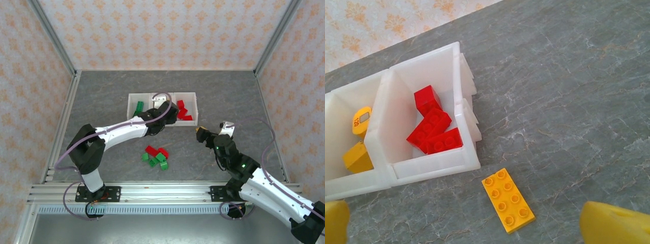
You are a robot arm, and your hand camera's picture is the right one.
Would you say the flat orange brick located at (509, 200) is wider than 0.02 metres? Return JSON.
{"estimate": true}

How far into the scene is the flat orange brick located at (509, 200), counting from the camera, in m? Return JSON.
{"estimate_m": 0.243}

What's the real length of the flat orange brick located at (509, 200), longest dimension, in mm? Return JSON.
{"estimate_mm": 63}

